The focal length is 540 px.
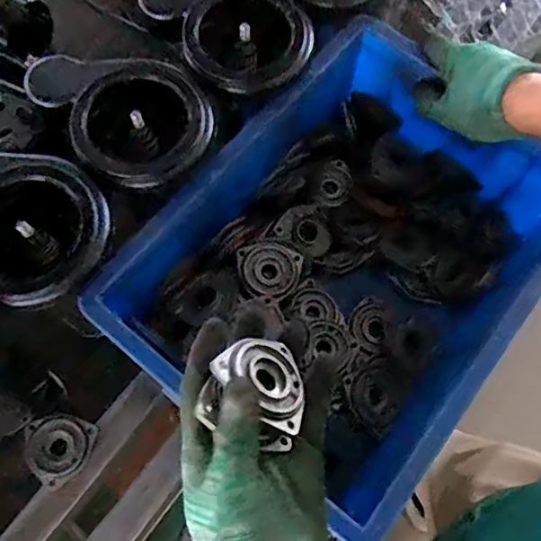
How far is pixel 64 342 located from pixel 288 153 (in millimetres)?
305

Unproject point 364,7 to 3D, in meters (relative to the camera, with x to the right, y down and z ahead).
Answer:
(0.090, -0.251, 0.514)

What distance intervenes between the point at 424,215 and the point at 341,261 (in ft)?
0.340

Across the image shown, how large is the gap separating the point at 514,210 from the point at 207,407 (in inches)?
15.33

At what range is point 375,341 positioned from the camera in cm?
55.5

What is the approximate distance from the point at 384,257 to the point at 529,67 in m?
0.223

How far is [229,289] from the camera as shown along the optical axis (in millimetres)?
544

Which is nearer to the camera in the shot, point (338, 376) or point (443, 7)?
point (338, 376)

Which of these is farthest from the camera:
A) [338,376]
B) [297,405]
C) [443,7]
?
[443,7]

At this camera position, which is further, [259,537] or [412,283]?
[412,283]

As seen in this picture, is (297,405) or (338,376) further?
(338,376)

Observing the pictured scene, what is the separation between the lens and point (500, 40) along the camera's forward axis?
69.7cm

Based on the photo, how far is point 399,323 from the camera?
1.852 ft

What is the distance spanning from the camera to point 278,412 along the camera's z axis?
33.5cm

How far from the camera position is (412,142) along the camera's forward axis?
57.5cm

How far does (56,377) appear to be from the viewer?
547 millimetres

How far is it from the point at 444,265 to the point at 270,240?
18.7cm

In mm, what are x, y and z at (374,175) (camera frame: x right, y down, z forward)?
(112, -103, 581)

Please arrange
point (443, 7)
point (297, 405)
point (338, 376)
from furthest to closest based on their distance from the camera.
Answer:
point (443, 7) → point (338, 376) → point (297, 405)

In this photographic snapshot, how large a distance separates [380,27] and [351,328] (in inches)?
11.83

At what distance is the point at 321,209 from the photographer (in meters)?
0.584

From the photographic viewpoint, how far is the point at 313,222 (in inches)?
22.69

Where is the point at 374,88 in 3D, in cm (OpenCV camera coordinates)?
(10.8, -19.0, 56.2)
